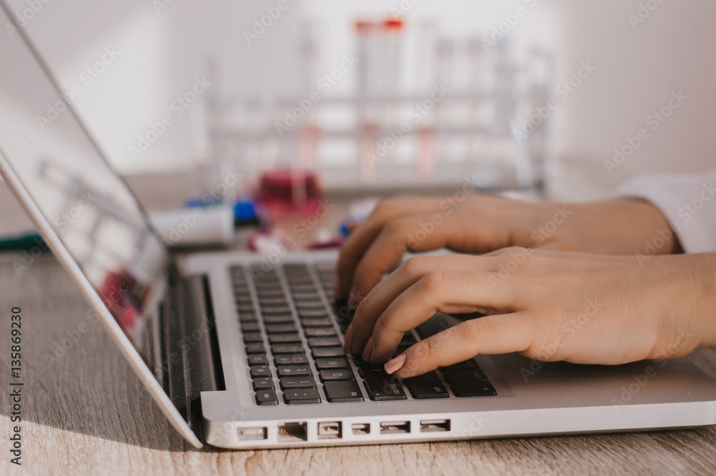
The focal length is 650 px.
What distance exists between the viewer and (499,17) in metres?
2.23

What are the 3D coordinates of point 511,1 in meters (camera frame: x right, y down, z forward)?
(0.53, -0.81, 2.22)

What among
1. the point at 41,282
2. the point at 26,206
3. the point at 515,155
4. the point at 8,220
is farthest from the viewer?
the point at 515,155

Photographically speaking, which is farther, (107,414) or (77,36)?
(77,36)

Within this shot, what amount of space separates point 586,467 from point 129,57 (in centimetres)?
215

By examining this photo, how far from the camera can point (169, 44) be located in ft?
7.07

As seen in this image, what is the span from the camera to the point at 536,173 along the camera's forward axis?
3.40 ft

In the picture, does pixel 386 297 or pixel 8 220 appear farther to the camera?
pixel 8 220

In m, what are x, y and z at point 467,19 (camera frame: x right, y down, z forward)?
(0.37, -0.75, 2.21)

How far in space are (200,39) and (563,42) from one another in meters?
1.19

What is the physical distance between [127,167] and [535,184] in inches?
58.5

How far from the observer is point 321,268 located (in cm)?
66

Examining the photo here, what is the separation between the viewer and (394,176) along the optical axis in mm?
996

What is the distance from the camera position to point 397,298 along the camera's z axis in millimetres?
416

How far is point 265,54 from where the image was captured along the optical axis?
2.17m

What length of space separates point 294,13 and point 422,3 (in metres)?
0.43

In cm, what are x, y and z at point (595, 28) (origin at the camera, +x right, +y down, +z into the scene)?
(70, -62, 192)

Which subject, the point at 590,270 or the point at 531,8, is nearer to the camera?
the point at 590,270

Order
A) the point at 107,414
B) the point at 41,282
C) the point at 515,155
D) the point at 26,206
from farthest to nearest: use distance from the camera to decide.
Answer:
1. the point at 515,155
2. the point at 41,282
3. the point at 107,414
4. the point at 26,206

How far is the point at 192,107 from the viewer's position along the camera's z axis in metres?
0.93

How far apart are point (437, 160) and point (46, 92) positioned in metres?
0.61

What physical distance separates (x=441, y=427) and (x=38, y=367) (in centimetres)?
31

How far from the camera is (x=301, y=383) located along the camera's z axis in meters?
0.39
